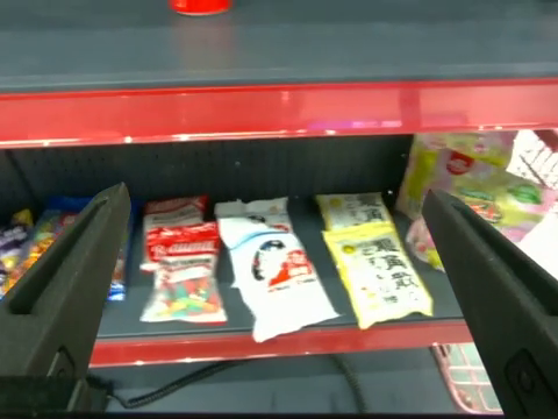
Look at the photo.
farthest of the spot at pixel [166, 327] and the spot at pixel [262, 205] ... spot at pixel [262, 205]
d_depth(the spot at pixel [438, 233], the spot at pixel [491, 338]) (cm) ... 2.7
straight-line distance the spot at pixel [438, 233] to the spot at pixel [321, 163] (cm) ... 57.5
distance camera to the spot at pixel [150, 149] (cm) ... 63.4
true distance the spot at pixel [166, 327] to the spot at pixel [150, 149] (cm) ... 29.3
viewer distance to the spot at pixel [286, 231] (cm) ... 61.1
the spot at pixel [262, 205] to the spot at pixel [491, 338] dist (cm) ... 61.2
